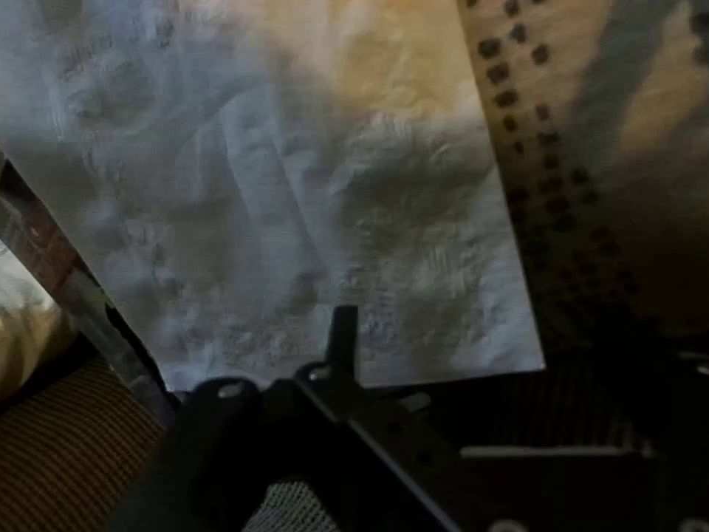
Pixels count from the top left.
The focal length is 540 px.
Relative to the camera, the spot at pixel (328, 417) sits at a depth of 104 mm.
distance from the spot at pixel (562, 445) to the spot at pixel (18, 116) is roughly 213 mm
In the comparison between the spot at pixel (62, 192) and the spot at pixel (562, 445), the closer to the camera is the spot at pixel (562, 445).
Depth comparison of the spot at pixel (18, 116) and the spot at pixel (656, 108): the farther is the spot at pixel (18, 116).
